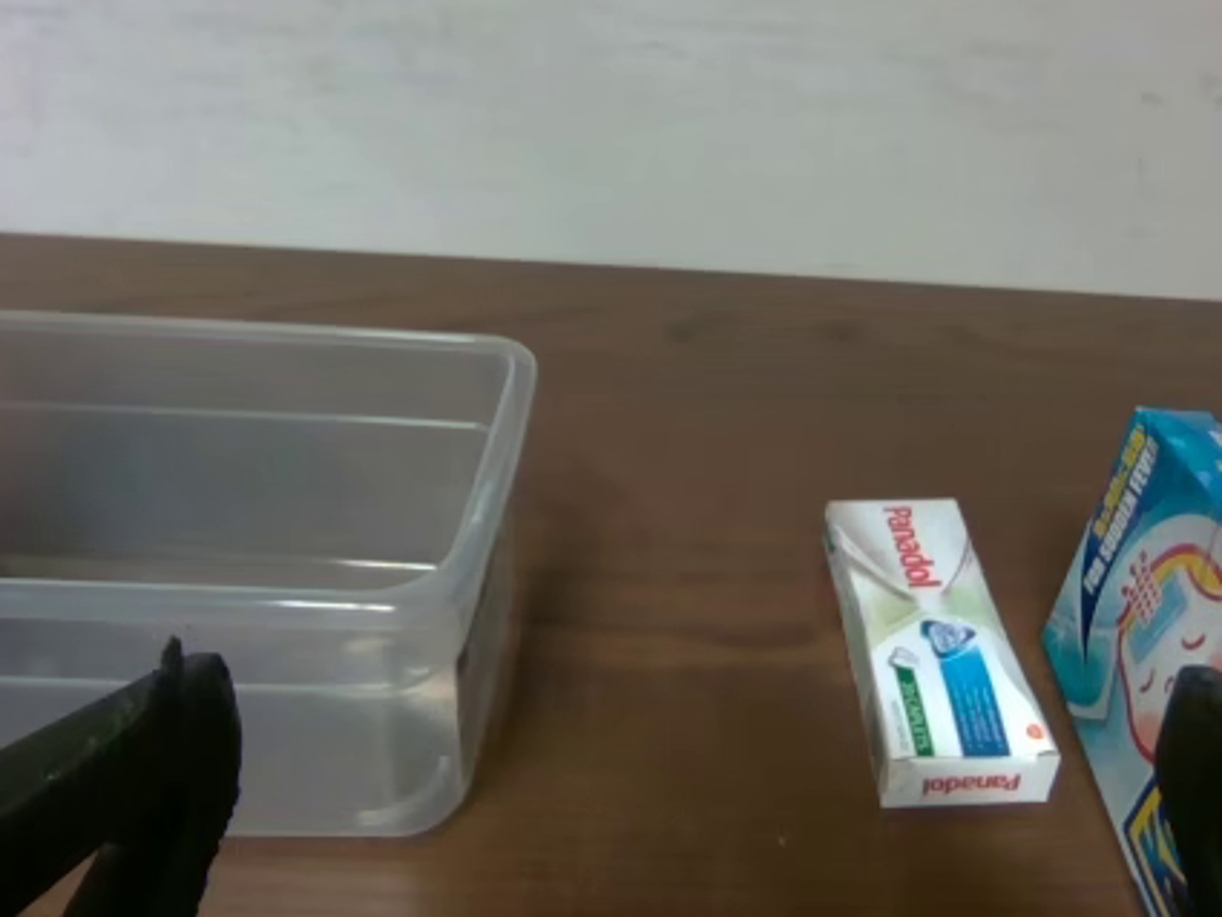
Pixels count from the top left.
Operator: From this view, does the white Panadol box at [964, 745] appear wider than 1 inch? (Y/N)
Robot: Y.
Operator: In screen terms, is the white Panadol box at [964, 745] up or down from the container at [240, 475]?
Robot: down
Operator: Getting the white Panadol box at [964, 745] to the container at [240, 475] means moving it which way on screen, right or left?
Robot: left
